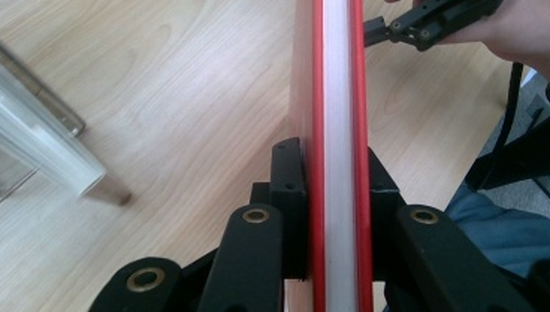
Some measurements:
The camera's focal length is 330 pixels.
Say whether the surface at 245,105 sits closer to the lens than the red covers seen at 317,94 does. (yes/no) No
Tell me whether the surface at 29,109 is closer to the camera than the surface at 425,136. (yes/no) Yes
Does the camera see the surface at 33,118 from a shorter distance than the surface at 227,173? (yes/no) Yes
